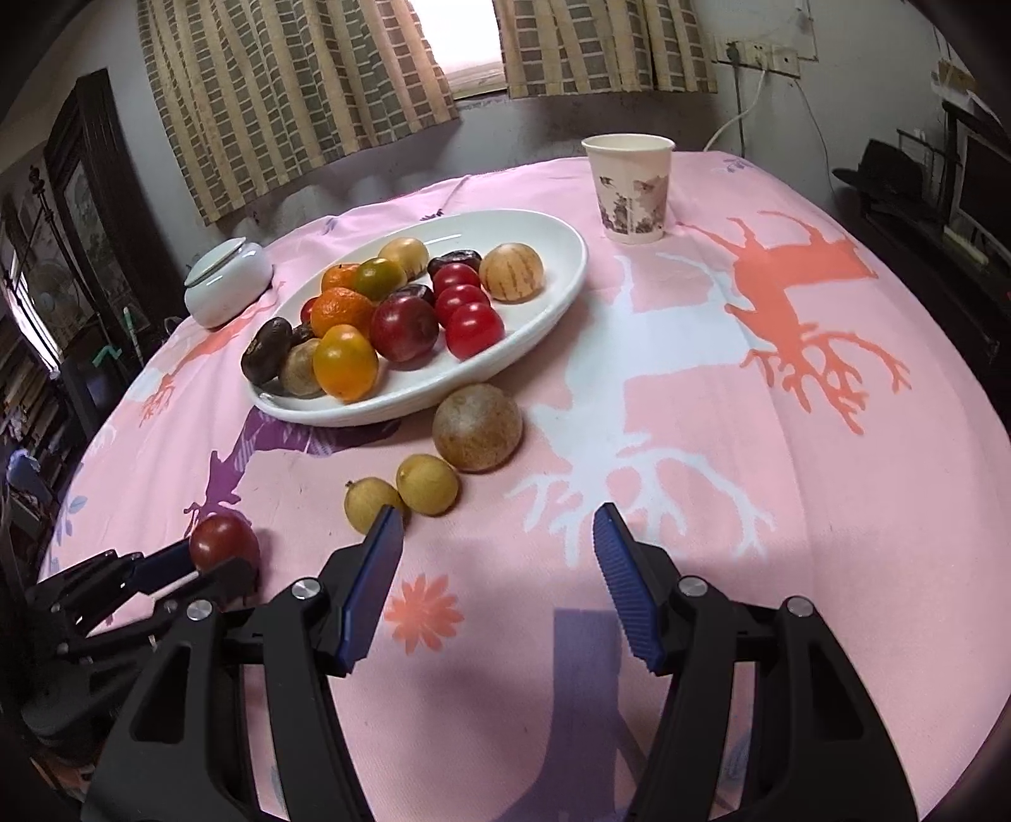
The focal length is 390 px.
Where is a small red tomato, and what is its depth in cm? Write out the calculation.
Pixel: (475, 329)
Opposite edges: (446, 342), (498, 314)
Size in the image = sqrt((498 - 446)**2 + (342 - 314)**2) = 59 px
True size ~ 3.1 cm
Depth = focal length * true size / size in the image = 390 * 3.1 / 59 = 20.5 cm
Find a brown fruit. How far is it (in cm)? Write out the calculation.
Pixel: (479, 423)
Opposite edges: (449, 462), (504, 393)
Size in the image = sqrt((504 - 449)**2 + (462 - 393)**2) = 88 px
True size ~ 3.9 cm
Depth = focal length * true size / size in the image = 390 * 3.9 / 88 = 17.3 cm
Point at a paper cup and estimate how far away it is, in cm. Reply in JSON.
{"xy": [630, 167], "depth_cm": 22.5}
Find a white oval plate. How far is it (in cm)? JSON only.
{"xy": [450, 372], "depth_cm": 16.7}
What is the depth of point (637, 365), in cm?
19.0
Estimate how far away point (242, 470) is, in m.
0.21
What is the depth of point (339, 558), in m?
0.09
